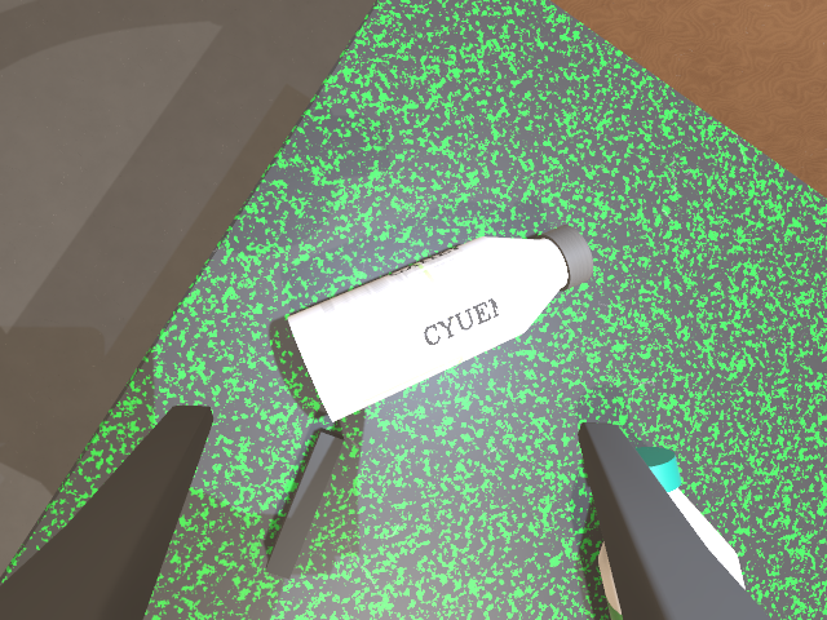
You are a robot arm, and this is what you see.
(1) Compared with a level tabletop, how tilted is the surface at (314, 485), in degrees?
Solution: around 0 deg
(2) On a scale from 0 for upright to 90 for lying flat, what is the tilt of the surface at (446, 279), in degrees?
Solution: around 60 deg
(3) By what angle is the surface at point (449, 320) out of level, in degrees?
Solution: around 9 deg
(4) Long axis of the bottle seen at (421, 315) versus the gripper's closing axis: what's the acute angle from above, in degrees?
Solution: around 26 deg
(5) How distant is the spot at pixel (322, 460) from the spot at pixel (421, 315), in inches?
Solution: around 3 inches
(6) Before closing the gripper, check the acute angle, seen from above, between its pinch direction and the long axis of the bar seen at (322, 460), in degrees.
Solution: around 71 deg
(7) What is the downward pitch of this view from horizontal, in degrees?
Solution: around 79 deg
